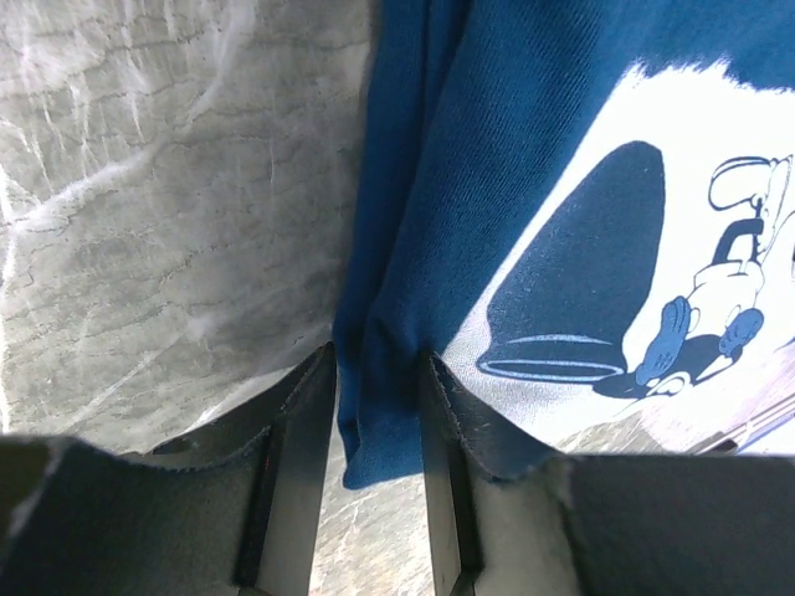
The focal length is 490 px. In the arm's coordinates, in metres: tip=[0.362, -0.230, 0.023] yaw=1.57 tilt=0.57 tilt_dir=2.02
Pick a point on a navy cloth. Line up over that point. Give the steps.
Navy cloth: pixel (490, 90)
Going straight down, the gripper lands at: (376, 358)
Error right in the image ≈ 0.027 m
Error up in the image ≈ 0.077 m
Image right, in the arm's axes = (cos(yaw), sin(yaw)) = (cos(1.57), sin(1.57)) = (0.001, 1.000)
Image up, in the arm's axes = (-sin(yaw), cos(yaw)) = (-1.000, 0.001)
Move = error right × image right + error up × image up = 0.027 × (0.001, 1.000) + 0.077 × (-1.000, 0.001) = (-0.077, 0.027) m
Target = tip + move = (0.362, -0.230) + (-0.077, 0.027) = (0.285, -0.203) m
Length of the move = √((-0.077)² + 0.027²) = 0.082 m
Already lined up (within 0.02 m)? 0.082 ≥ 0.02, so no
